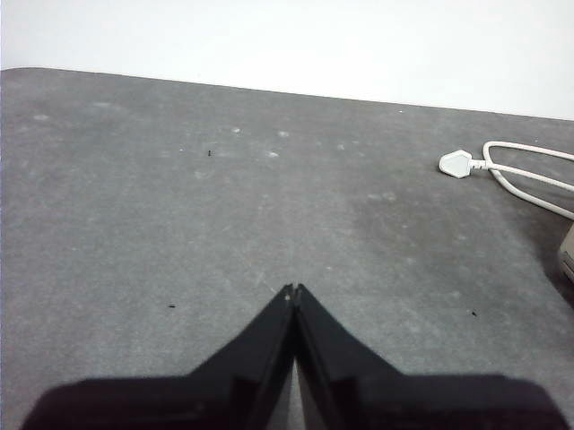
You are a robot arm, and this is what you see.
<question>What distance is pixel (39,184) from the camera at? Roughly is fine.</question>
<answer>38 centimetres</answer>
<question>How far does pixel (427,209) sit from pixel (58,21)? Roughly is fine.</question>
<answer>61 centimetres</answer>
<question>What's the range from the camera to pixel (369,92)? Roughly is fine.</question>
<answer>74 centimetres</answer>
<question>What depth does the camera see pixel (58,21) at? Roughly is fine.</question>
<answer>63 centimetres</answer>
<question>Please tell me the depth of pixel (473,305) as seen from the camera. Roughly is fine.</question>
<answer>32 centimetres</answer>
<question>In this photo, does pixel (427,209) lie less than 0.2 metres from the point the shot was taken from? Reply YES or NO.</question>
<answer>NO</answer>
